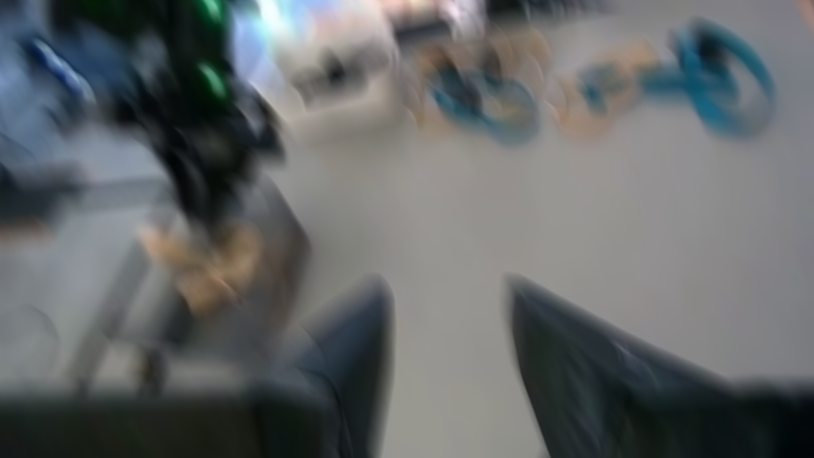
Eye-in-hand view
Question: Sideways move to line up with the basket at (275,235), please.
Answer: Left 0.158 m.

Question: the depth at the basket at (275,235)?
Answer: Around 0.446 m.

